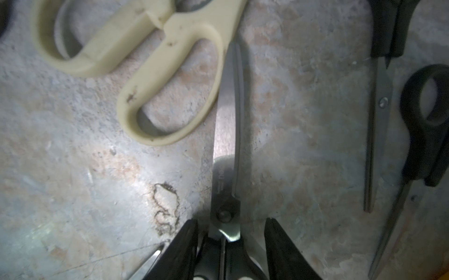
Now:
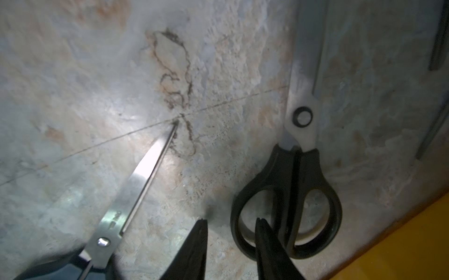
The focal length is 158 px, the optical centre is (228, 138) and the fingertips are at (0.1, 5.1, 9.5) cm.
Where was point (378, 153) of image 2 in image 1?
[335, 273]
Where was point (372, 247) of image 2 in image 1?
out of view
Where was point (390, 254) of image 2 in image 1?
out of view
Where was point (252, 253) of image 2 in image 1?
out of view
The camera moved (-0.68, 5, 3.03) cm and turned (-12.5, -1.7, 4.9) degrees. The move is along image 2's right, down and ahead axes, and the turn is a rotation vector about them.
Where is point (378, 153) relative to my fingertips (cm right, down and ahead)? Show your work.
In image 1: (335, 273)
Lens distortion: small, but non-square pixels can throw off triangulation
Estimated depth ≈ 10.1 cm
Right of the camera = (x − centre x) × depth / focal length = (378 − 228) × 10.1 / 158 = 9.6 cm
Down from the camera = (y − centre y) × depth / focal length = (153 − 138) × 10.1 / 158 = 1.0 cm
From the fingertips = (right, down, depth) − fingertips = (9.6, 1.0, 10.1) − (0.1, 5.1, 9.5) = (9.5, -4.1, 0.6) cm
Between the fingers? no
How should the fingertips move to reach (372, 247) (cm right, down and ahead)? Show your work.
In image 1: out of view, so can't triangulate
Estimated depth ≈ 12.0 cm
Right of the camera ≈ 11.0 cm
Down from the camera ≈ 7.8 cm
From the fingertips = (right, down, depth) − fingertips = (11.0, 7.8, 12.0) − (0.1, 5.1, 9.5) = (10.9, 2.7, 2.5) cm
Between the fingers? no
